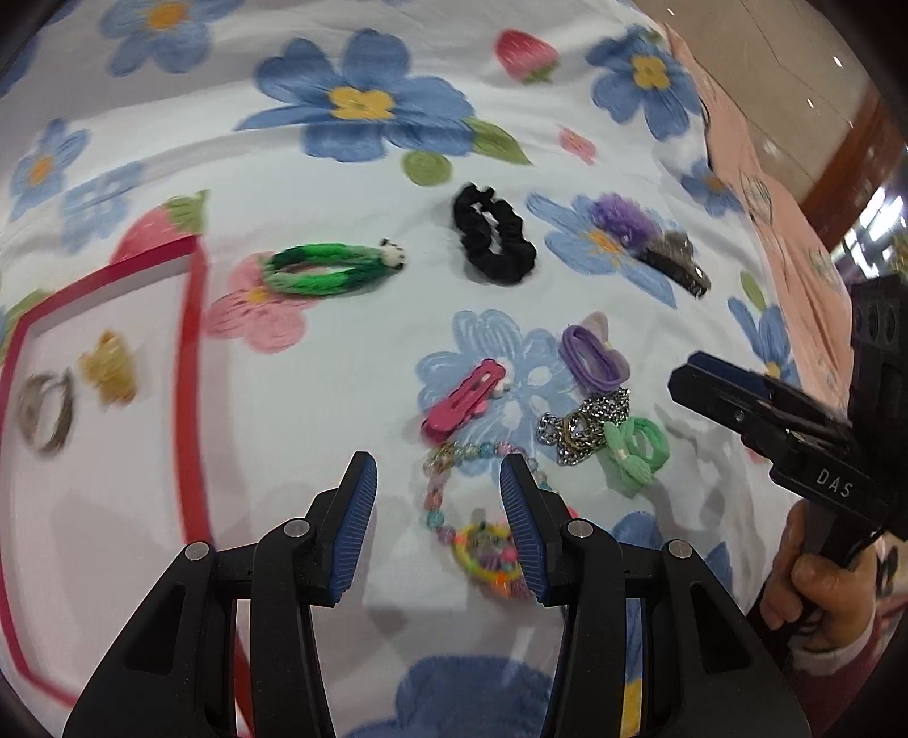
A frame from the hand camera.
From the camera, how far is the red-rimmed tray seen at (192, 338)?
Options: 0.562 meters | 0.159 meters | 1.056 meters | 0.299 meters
0.159 meters
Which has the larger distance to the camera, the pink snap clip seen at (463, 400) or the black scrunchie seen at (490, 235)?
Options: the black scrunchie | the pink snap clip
the black scrunchie
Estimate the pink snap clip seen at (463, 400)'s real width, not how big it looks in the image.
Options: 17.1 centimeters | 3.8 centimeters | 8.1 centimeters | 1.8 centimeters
1.8 centimeters
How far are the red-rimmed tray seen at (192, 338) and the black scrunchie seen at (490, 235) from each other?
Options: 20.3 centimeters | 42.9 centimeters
20.3 centimeters
